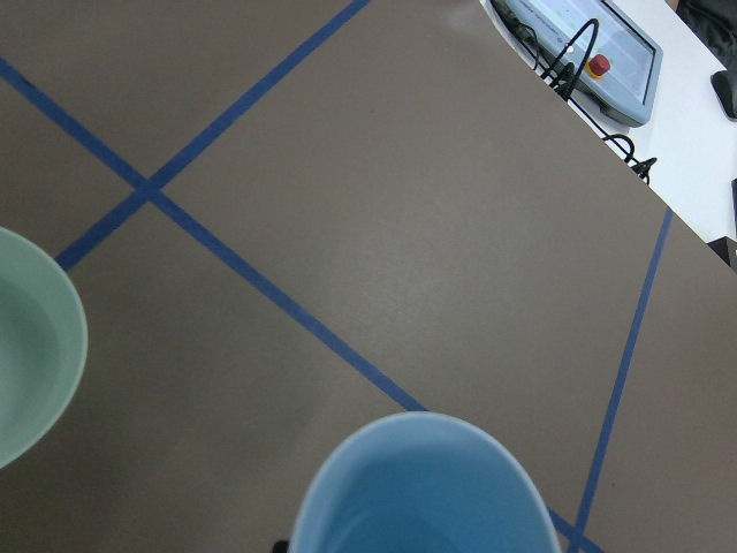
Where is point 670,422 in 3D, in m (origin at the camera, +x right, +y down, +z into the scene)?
(0.278, 0.136, 0.487)

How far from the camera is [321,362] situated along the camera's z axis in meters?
0.350

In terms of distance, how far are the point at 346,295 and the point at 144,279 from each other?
13.2cm

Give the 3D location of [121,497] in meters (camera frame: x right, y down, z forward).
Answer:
(-0.127, 0.115, 0.273)

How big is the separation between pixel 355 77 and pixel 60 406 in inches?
13.19

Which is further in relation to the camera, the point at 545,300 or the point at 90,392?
the point at 545,300

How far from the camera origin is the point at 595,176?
56.3 cm

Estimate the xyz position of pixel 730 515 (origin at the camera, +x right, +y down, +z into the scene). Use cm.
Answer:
(33.1, 22.0, 48.2)

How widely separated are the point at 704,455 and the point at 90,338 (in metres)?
0.525

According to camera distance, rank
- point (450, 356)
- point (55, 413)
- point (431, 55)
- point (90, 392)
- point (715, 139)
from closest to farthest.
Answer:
point (55, 413) → point (90, 392) → point (450, 356) → point (431, 55) → point (715, 139)

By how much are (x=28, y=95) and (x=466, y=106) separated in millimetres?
355

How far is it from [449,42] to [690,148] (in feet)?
1.896

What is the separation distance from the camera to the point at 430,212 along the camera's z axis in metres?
0.438

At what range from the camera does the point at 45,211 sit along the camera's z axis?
0.302 metres

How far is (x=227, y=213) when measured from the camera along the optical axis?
354mm

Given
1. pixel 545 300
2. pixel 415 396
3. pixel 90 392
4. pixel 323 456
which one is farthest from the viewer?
pixel 545 300

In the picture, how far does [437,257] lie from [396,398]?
0.394ft

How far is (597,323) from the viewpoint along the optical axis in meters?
0.486

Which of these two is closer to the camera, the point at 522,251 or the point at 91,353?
the point at 91,353

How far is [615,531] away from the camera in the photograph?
1.360 ft

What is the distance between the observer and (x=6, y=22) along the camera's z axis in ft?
1.074

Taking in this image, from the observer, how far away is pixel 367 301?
0.382m

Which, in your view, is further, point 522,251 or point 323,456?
point 522,251
